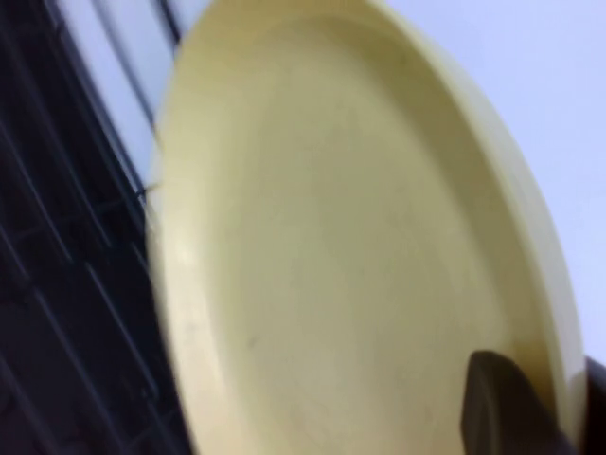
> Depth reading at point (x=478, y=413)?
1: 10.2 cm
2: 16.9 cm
1: 10.2 cm
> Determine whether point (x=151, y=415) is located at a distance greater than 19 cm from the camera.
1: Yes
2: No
1: Yes
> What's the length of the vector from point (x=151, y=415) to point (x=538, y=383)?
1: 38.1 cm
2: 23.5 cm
1: 38.1 cm
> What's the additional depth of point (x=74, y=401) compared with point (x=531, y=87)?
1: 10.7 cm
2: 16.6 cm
2: 16.6 cm
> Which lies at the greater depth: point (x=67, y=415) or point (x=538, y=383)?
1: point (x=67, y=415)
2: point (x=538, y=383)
1: point (x=67, y=415)
